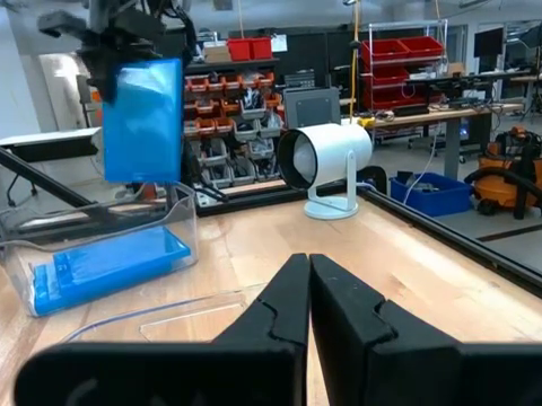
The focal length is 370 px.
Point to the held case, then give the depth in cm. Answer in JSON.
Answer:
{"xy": [143, 117], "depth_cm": 53.4}

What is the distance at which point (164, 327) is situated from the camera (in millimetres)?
401

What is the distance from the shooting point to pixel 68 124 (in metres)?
4.42

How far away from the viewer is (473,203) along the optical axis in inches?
105.26

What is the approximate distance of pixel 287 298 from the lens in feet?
0.25

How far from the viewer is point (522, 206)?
2.43 metres

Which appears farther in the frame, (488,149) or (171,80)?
(488,149)

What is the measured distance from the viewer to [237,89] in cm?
217.7

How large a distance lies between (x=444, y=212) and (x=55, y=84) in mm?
4369

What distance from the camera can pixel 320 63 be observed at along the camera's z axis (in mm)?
4452

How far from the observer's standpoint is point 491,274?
0.43m

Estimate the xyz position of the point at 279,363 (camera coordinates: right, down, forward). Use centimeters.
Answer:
(0.1, 1.6, 3.5)

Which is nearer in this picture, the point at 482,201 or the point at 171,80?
the point at 171,80

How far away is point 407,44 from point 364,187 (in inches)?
130.73

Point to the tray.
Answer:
(182,203)

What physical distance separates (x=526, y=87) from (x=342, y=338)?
5.87 m

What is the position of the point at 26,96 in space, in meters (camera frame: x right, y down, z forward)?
(-2.900, -1.266, 4.325)

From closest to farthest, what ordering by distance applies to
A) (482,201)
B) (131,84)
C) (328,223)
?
(131,84) < (328,223) < (482,201)

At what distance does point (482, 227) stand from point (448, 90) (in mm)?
1564
